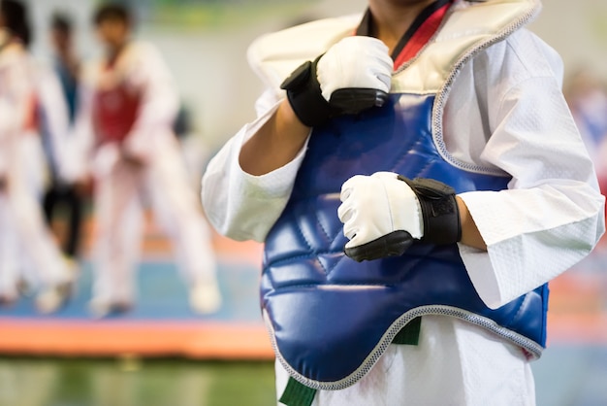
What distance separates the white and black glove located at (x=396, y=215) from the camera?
1.40 m

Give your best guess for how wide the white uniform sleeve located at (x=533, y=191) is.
0.20 m

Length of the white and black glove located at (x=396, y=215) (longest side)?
0.16 m

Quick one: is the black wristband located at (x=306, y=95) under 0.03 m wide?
no

